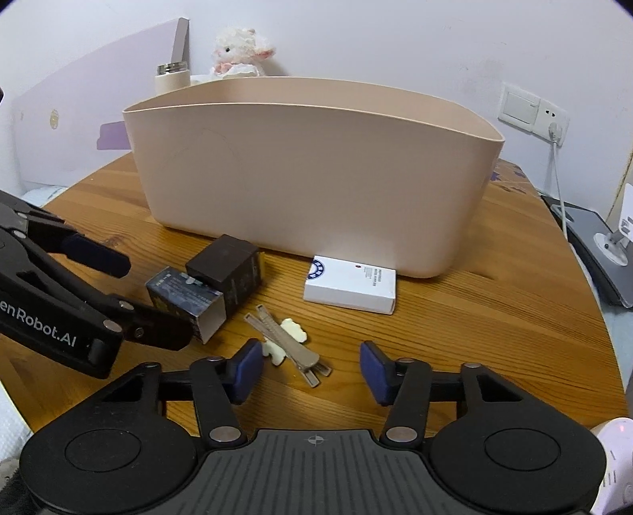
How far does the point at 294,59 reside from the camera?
0.579 m

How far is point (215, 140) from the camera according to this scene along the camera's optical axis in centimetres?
16.9

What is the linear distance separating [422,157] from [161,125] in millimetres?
168

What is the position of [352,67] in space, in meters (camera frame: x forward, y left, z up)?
(0.553, -0.079, 0.415)

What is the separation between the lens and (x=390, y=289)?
0.187 meters

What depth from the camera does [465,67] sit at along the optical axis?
471mm

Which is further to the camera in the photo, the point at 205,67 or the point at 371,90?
the point at 205,67

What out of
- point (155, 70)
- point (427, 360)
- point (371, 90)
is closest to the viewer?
point (427, 360)

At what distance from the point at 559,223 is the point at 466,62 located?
0.372 m

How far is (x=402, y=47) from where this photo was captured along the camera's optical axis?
49.3 cm

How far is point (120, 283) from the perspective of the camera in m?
0.199

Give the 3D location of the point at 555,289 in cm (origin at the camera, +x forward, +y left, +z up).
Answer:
(22.2, -23.3, -2.7)

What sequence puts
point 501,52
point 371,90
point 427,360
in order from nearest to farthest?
point 427,360 → point 371,90 → point 501,52

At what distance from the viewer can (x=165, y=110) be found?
162 mm

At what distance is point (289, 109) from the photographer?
0.146 metres

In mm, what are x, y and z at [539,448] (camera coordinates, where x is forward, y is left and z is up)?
(40, -48, -39)

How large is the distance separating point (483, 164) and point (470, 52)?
52.6 cm

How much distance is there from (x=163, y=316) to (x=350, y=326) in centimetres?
11.0

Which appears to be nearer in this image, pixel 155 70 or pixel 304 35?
pixel 304 35

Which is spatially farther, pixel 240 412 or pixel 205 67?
pixel 205 67

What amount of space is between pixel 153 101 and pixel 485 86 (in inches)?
23.72

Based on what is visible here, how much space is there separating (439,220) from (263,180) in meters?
0.111

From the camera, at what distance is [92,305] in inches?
3.52
